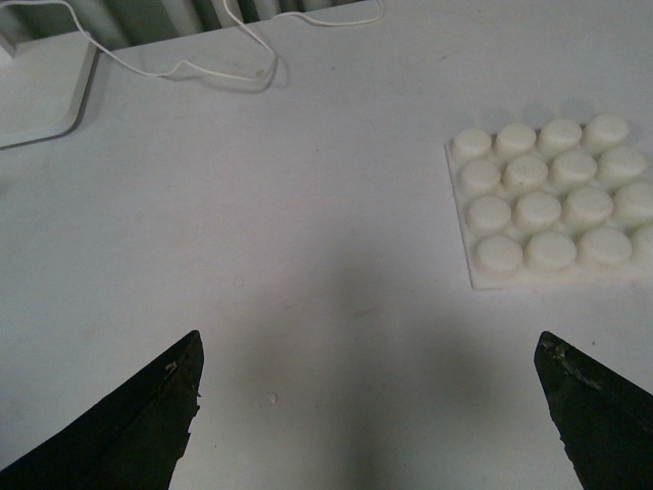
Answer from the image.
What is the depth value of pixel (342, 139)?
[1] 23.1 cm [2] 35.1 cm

2

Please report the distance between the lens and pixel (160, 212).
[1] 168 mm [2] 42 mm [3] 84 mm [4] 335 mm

4

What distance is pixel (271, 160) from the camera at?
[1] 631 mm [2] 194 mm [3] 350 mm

3

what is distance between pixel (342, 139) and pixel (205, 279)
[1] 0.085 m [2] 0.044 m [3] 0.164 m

3

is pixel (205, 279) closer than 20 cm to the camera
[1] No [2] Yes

1

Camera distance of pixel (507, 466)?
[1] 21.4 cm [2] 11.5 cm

1

